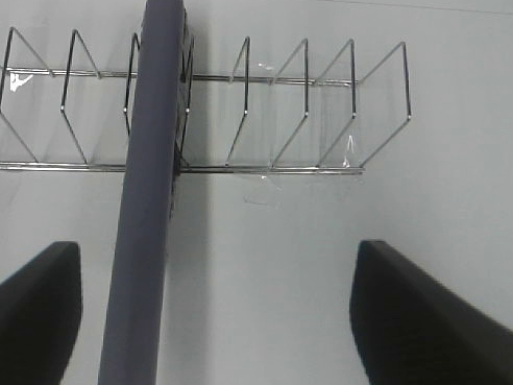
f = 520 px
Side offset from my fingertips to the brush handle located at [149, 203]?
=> 3.4 cm left
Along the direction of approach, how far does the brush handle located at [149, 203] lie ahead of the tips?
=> approx. 15.4 cm
